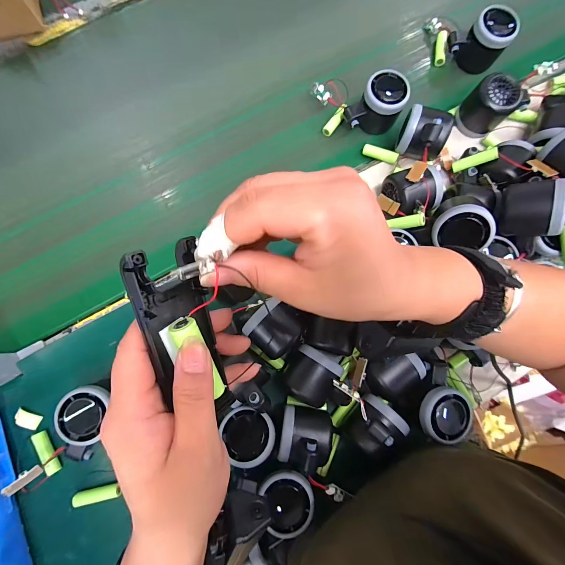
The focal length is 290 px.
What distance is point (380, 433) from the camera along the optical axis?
10.74 inches

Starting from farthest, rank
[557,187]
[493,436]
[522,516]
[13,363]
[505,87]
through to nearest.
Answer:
[493,436]
[505,87]
[13,363]
[557,187]
[522,516]

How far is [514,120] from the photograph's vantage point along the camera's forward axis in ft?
1.436

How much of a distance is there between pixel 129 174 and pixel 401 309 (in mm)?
424

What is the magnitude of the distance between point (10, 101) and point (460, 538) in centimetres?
69.6

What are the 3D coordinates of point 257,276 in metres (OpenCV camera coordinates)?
(-0.012, -0.002, 0.136)

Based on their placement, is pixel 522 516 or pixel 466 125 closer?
pixel 522 516

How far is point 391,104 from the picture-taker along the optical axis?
396 millimetres

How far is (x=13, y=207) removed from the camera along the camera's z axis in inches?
16.14

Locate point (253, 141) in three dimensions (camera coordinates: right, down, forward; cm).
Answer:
(-4.3, -20.7, 44.1)

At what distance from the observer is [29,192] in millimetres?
414

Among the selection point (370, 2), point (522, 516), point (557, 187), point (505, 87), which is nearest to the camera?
point (522, 516)

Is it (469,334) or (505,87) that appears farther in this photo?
(505,87)

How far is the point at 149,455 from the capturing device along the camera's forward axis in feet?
0.395

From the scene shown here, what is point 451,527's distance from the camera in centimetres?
17.3

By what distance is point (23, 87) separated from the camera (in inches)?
16.93

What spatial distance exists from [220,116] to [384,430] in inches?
17.98

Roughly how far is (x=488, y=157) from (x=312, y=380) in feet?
1.153

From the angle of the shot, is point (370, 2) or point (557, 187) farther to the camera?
point (370, 2)

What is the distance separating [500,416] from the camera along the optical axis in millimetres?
855

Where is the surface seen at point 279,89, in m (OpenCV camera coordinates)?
(-0.005, -0.282, 0.441)

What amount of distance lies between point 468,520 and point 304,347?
0.623ft

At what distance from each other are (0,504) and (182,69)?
1.885 ft
